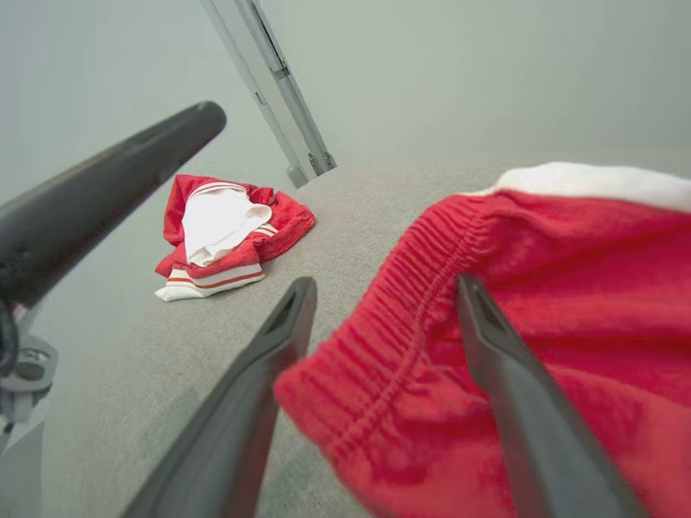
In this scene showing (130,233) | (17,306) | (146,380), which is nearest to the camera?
(17,306)

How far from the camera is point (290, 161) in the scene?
107.9 cm

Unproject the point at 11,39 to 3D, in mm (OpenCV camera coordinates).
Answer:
(-630, -414, 680)

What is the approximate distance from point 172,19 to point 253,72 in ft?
0.690

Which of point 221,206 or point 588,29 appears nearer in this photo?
point 221,206

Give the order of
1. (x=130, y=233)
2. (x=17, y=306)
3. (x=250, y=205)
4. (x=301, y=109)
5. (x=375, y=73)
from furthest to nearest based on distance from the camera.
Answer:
(x=301, y=109) → (x=130, y=233) → (x=375, y=73) → (x=250, y=205) → (x=17, y=306)

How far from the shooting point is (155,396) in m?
0.264

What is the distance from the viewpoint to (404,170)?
39.5cm

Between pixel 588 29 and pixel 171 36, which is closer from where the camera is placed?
pixel 588 29

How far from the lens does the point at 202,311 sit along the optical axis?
326 millimetres

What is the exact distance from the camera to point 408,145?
2.740ft

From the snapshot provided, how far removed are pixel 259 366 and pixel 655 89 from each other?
0.610 m

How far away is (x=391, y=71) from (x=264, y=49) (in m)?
0.422

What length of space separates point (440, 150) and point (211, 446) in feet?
2.628

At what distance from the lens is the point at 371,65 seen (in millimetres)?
767

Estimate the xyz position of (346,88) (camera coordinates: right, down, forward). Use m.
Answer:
(0.005, -0.419, 0.871)

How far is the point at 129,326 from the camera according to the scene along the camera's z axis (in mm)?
388

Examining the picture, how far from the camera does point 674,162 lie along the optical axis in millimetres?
222

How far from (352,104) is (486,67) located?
0.382 meters

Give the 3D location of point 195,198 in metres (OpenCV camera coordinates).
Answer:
(-0.159, -0.064, 0.391)

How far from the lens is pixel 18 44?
27.06 inches

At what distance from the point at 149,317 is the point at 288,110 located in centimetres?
83.5

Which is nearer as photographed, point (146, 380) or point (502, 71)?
point (146, 380)
